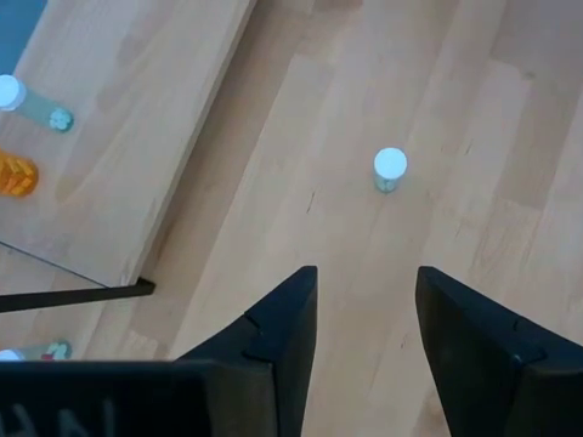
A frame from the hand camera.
Q: If the right half of the photo were blacked out, could you still see the small pale bluish-green bottle at pixel x=12, y=97?
A) no
B) yes
A: B) yes
Q: Suppose a hand presses on the camera-view left side of the small pale bluish-green bottle at pixel x=12, y=97 and shoves it sideways; will the small pale bluish-green bottle at pixel x=12, y=97 go toward the gripper or away from the gripper?
A) toward the gripper
B) away from the gripper
A: A) toward the gripper
